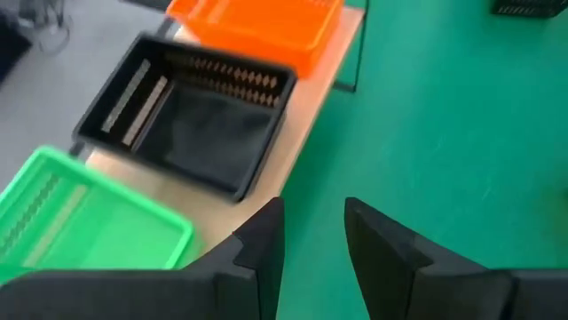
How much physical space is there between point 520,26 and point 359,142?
1.089 feet

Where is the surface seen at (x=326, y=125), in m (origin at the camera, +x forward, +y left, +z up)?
(0.442, -0.061, 0.056)

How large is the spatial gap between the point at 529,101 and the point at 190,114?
46.7 centimetres

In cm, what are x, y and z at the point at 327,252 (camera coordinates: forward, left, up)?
(37.6, -5.4, -11.8)

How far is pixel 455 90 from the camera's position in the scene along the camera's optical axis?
43.4 cm

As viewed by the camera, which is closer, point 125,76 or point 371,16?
point 125,76

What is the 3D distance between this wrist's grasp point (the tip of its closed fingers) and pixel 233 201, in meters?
0.107

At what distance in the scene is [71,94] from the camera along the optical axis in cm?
167.1

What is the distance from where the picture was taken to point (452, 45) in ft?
1.520

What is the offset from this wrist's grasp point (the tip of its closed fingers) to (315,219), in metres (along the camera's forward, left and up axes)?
(0.284, -0.030, -0.058)

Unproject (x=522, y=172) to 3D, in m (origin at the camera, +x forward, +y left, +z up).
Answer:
(0.378, -0.314, -0.014)

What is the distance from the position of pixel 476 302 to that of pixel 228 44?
0.930ft

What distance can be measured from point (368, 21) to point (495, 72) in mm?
218

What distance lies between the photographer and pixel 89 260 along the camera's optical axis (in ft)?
0.835

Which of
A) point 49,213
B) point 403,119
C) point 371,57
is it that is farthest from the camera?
point 371,57

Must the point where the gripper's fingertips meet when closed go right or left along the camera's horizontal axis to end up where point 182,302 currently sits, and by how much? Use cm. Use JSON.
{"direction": "left", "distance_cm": 2.3}

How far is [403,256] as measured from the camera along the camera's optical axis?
62mm

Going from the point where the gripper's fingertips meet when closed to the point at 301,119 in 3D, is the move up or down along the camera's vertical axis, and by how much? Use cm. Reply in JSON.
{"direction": "up", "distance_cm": 6.2}

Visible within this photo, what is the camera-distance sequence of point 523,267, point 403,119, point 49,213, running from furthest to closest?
point 403,119 > point 523,267 > point 49,213

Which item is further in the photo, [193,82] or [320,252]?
[320,252]

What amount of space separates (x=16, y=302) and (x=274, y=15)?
13.93 inches

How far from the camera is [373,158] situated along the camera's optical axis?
0.413m

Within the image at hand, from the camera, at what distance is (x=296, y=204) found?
404 millimetres

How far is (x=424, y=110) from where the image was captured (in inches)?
16.89

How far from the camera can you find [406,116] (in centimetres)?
43.0

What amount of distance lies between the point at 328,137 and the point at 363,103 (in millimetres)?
79

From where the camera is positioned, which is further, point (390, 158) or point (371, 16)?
point (371, 16)
